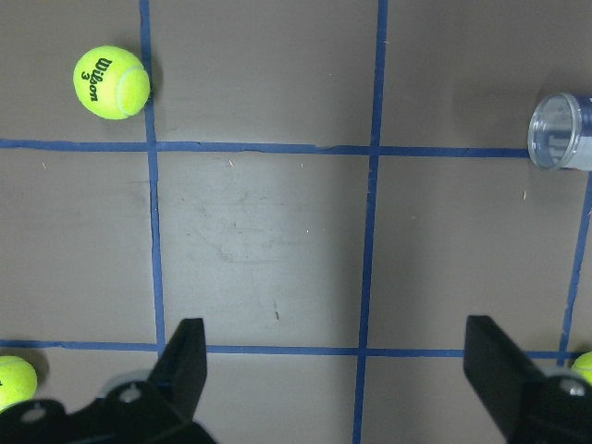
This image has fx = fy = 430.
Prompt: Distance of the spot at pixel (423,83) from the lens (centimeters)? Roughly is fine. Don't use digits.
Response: Forty-five centimetres.

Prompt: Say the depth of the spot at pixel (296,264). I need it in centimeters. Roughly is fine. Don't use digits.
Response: Forty-nine centimetres.

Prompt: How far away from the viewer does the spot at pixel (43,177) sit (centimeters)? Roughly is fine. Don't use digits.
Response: Forty-seven centimetres.

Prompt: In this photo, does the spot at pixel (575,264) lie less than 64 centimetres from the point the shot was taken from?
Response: Yep.

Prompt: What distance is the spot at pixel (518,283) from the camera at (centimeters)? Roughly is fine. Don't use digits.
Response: Fifty centimetres.

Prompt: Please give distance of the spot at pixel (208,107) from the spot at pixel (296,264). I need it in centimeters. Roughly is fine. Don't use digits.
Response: Nineteen centimetres.

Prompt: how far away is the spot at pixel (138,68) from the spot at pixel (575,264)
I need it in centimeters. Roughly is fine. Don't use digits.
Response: Fifty-one centimetres.

